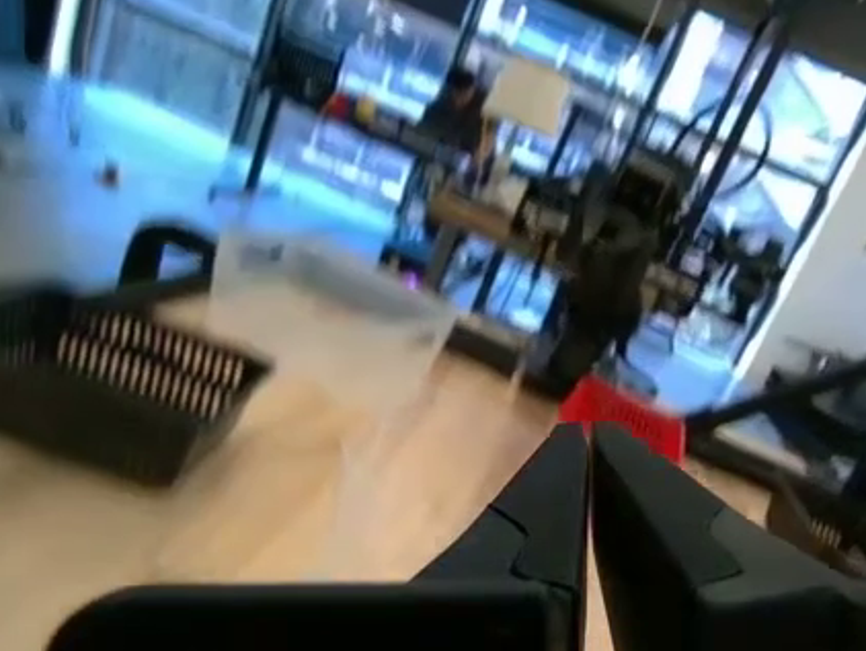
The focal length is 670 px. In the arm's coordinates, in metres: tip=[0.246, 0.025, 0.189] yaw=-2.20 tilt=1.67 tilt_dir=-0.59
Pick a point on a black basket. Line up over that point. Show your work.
Black basket: at (128, 403)
Going straight down, the gripper lands: below the picture
Error right in the picture ≈ -0.168 m
Error up in the picture ≈ 0.219 m
Picture right, in the arm's axes = (cos(yaw), sin(yaw)) = (cos(-2.20), sin(-2.20)) = (-0.589, -0.808)
Picture up, in the arm's axes = (-sin(yaw), cos(yaw)) = (0.808, -0.589)
Move = error right * picture right + error up * picture up = -0.168 * (-0.589, -0.808) + 0.219 * (0.808, -0.589) = (0.276, 0.007) m
New position = tip + move = (0.246, 0.025) + (0.276, 0.007) = (0.522, 0.032) m
Length of the move = sqrt(0.276^2 + 0.007^2) = 0.276 m
Lined up before the move (within 0.02 m)? 0.276 >= 0.02, so no
